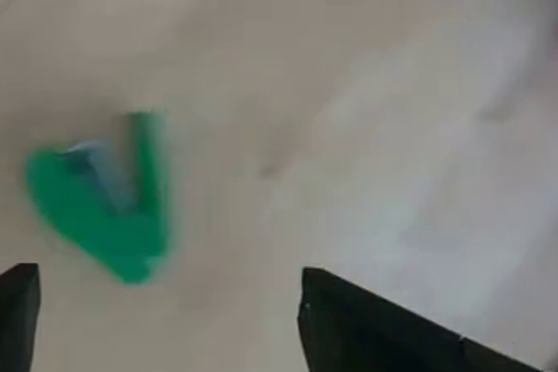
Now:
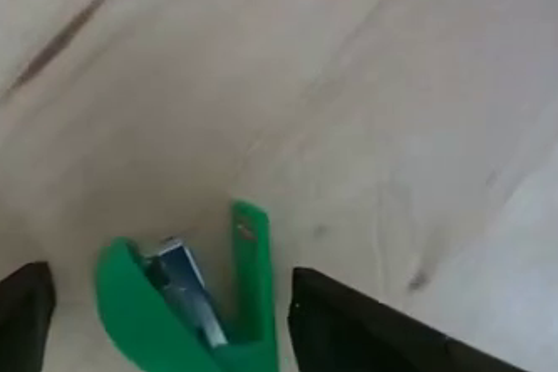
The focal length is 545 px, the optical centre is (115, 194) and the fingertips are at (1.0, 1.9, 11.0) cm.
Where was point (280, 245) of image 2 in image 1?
[162, 141]
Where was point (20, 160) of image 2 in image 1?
out of view
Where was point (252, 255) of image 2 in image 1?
[144, 149]
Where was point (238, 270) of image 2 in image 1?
[132, 159]
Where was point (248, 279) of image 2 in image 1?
[144, 168]
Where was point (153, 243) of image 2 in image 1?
[67, 142]
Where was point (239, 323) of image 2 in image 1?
[137, 198]
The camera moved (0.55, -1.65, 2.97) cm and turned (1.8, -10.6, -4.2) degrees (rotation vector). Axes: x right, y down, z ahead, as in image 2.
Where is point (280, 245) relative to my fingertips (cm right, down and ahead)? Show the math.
Same point in image 1: (162, 141)
Lens distortion: small
Without the rotation = (162, 141) rotated by (-1.8, 10.6, 4.2) degrees = (269, 164)
Parallax in y = 164 − 245 = -81 px
Pixels from centre = 164 − 194 = -30 px
Depth = (focal length × move down − pixels from centre × move ahead) / parallax = (545 × (-1.65) − (-30) × 2.97) / (-81) = (-899.25 − (-89.1)) / (-81) = -810.15 / (-81) = 10.0 cm
Right of the camera = (x − centre x) × depth / focal length = (280 − 115) × 10.0 / 545 = 3.0 cm
Down from the camera = (y − centre y) × depth / focal length = (245 − 194) × 10.0 / 545 = 0.9 cm
Offset = (right, down, depth) − fingertips = (3.0, 0.9, 10.0) − (1.0, 1.9, 11.0) = (2.0, -1.0, -1.0) cm
Would closing now pinch that exact spot? maybe
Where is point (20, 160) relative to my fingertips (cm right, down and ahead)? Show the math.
Same point in image 1: out of view, so can't triangulate
Depth by eye ≈ 9.7 cm
Right of the camera = (x − centre x) × depth / focal length = (20 − 115) × 9.7 / 545 = -1.7 cm
Down from the camera = (y − centre y) × depth / focal length = (160 − 194) × 9.7 / 545 = -0.6 cm
Offset = (right, down, depth) − fingertips = (-1.7, -0.6, 9.7) − (1.0, 1.9, 11.0) = (-2.7, -2.5, -1.3) cm
Would closing now pinch that exact spot? no
